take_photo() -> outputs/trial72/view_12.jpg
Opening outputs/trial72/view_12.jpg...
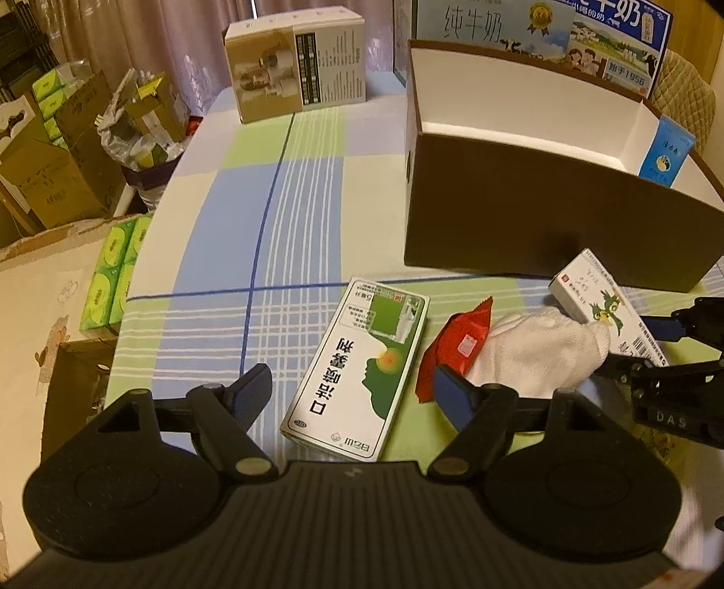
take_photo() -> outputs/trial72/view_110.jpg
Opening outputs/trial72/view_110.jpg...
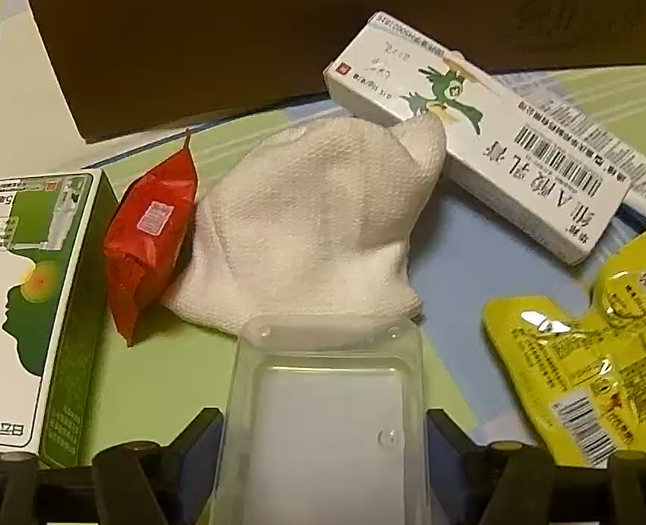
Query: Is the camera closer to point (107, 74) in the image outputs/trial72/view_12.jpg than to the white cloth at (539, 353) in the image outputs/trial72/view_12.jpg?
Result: No.
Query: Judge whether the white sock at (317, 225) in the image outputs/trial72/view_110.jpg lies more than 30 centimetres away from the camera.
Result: No.
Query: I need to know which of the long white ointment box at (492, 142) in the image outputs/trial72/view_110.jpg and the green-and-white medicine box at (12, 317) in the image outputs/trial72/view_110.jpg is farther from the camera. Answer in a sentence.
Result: Out of the long white ointment box at (492, 142) in the image outputs/trial72/view_110.jpg and the green-and-white medicine box at (12, 317) in the image outputs/trial72/view_110.jpg, the one further from the camera is the long white ointment box.
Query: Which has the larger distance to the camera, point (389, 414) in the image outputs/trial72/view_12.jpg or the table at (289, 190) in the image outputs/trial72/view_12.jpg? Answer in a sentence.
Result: Between point (389, 414) in the image outputs/trial72/view_12.jpg and the table at (289, 190) in the image outputs/trial72/view_12.jpg, the more distant from the lens is the table at (289, 190) in the image outputs/trial72/view_12.jpg.
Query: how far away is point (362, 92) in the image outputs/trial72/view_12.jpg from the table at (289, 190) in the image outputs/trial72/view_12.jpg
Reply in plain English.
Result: Straight-line distance, the table at (289, 190) in the image outputs/trial72/view_12.jpg to point (362, 92) in the image outputs/trial72/view_12.jpg: 21.6 centimetres.
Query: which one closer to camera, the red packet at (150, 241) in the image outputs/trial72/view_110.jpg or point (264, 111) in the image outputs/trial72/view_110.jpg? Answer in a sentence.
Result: Looking at the red packet at (150, 241) in the image outputs/trial72/view_110.jpg and point (264, 111) in the image outputs/trial72/view_110.jpg, the camera sits closer to the red packet at (150, 241) in the image outputs/trial72/view_110.jpg.
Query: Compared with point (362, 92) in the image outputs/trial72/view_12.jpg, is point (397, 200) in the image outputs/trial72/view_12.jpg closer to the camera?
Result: Yes.
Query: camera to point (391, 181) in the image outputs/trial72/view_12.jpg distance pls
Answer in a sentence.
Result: The depth of point (391, 181) in the image outputs/trial72/view_12.jpg is 32.9 centimetres.
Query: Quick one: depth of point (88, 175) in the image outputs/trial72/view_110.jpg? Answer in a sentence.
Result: Seen from the camera, point (88, 175) in the image outputs/trial72/view_110.jpg lies at a depth of 20.3 centimetres.
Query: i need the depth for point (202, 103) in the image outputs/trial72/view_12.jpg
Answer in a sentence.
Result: The distance between the lens and point (202, 103) in the image outputs/trial72/view_12.jpg is 122.9 centimetres.
